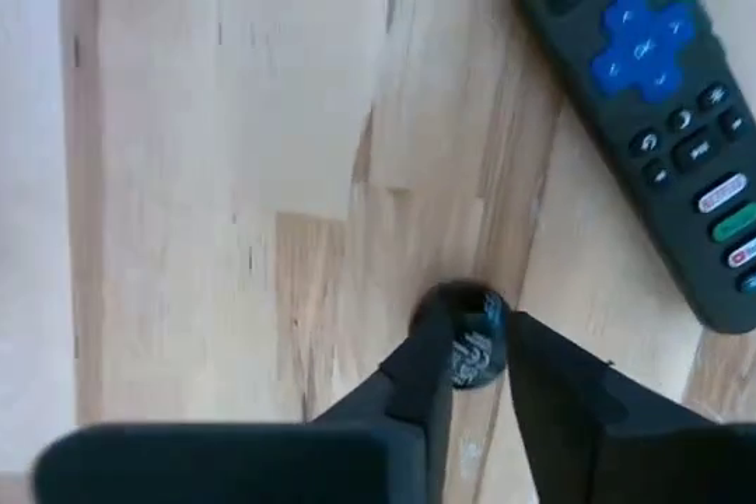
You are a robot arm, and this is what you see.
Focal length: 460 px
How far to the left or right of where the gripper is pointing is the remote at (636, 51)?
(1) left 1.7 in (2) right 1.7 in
(2) right 1.7 in
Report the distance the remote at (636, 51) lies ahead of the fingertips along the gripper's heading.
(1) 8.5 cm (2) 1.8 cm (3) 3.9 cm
(3) 3.9 cm
